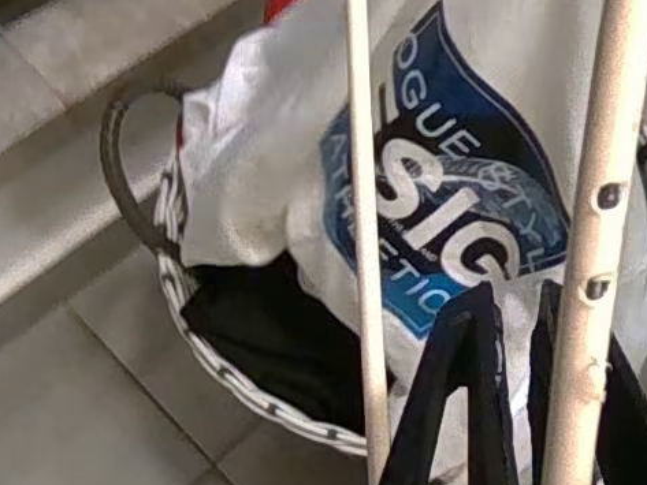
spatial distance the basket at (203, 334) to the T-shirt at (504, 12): 31.6 cm
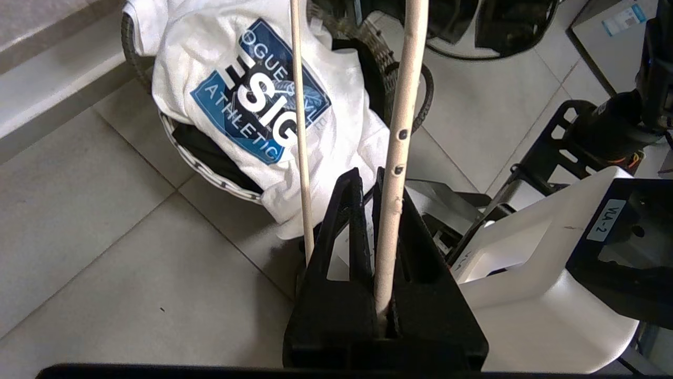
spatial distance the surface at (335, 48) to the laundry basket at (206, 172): 29.5 cm
